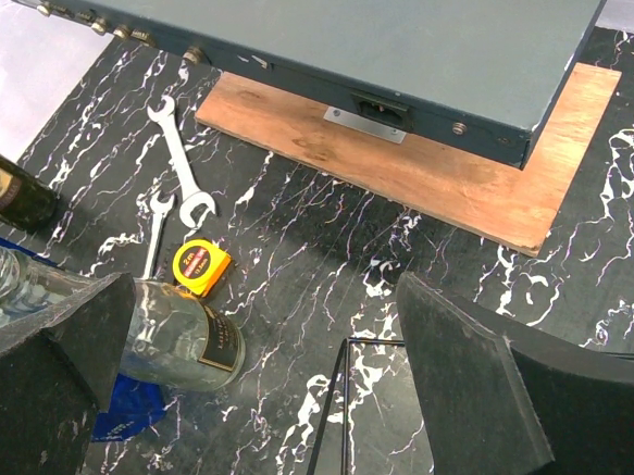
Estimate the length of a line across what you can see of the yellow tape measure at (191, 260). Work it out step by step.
Actual span ~ 6.0 cm
Endpoints: (177, 251), (219, 279)
Span in pixels = sqrt((219 - 177)**2 + (279 - 251)**2) = 50 px
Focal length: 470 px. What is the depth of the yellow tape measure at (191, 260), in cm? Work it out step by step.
Distance = focal length * actual span / span in pixels = 470 * 6.0 / 50 = 56.4 cm
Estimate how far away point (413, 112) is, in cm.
22.5
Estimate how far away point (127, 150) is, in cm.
66.2
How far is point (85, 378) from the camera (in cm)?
11.0
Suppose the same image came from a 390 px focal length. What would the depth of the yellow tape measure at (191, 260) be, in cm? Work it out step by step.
Distance = focal length * actual span / span in pixels = 390 * 6.0 / 50 = 46.8 cm
